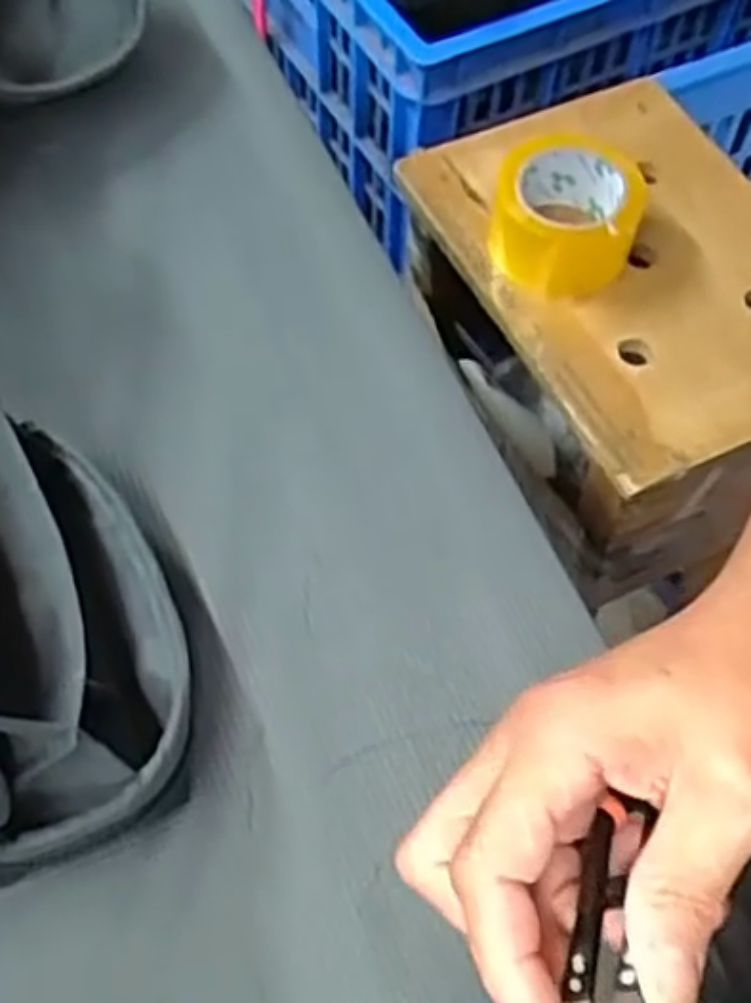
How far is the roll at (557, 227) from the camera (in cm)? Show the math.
Endpoints: (567, 135), (567, 299)
Physical size ≈ 11.9 cm
Size in the image = 299 - 135 = 164 px
Focal length ≈ 1140 px
Distance = focal length × physical size / size in the image = 1140 × 11.9 / 164 = 82.7 cm
